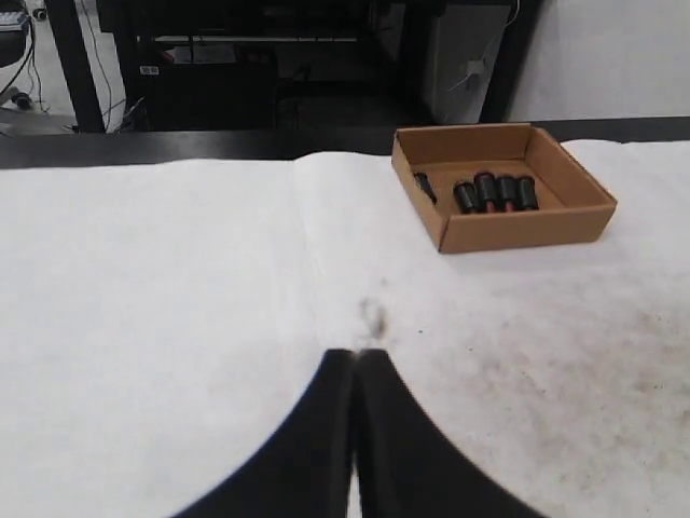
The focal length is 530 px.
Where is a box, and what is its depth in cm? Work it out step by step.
Position in the image: (561, 210)
Edge pixels: (406, 192), (597, 180)
Size in pixels = √((597 - 406)² + (192 - 180)²) = 191 px
Actual size ≈ 17.4 cm
Distance = focal length × actual size / size in pixels = 530 × 17.4 / 191 = 48.3 cm
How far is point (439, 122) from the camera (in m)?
1.91
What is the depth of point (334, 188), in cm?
51.4
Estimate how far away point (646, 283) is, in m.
0.44
